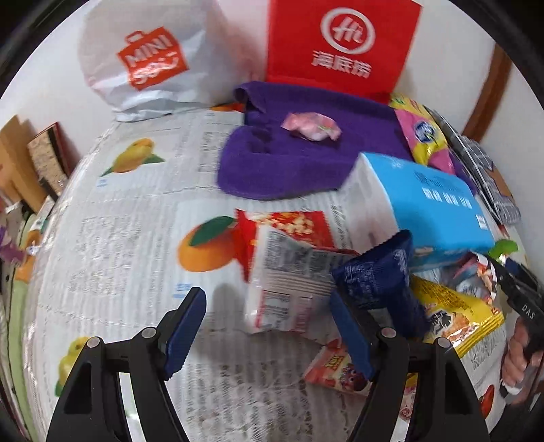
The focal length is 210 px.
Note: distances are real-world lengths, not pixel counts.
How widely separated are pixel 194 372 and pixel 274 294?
0.240ft

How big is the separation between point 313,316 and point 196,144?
0.214m

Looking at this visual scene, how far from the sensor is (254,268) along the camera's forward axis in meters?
0.121

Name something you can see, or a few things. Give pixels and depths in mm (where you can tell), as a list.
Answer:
- small red packet [336, 367]: 103 mm
- white plastic bag [149, 57]
- fruit-print tablecloth [129, 245]: 146 mm
- pink candy [311, 127]: 208 mm
- yellow packet [456, 312]
- dark blue packet [380, 282]: 94 mm

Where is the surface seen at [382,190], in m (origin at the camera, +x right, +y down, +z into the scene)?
(0.075, -0.030, 0.122)

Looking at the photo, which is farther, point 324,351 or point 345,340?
point 324,351

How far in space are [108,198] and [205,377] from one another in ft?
0.632

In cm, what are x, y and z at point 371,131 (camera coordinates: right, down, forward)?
(16.2, -16.4, 27.1)

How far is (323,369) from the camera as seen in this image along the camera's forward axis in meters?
0.106

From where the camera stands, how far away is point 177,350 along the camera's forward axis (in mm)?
69

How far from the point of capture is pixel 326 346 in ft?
0.385

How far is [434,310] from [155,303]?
184 millimetres

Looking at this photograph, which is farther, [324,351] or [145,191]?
[145,191]

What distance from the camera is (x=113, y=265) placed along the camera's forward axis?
0.135 meters

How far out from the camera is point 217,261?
147mm

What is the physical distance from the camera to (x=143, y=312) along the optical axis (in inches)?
4.75

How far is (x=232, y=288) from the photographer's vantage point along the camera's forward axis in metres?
0.138
